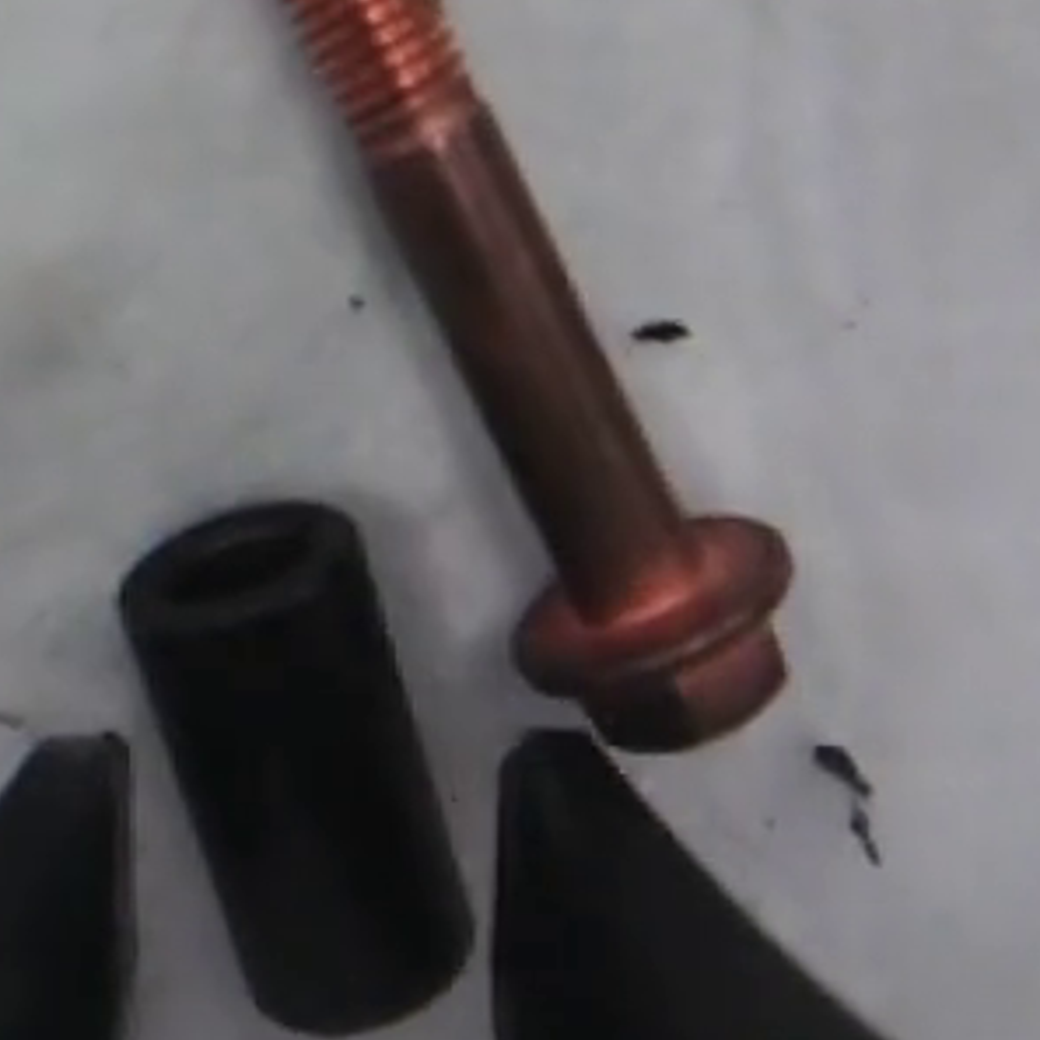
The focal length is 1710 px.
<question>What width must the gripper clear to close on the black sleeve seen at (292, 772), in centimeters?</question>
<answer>1.7 centimeters</answer>
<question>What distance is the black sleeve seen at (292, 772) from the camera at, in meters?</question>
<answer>0.123 meters</answer>
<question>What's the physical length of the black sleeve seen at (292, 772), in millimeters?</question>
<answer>40 millimeters</answer>
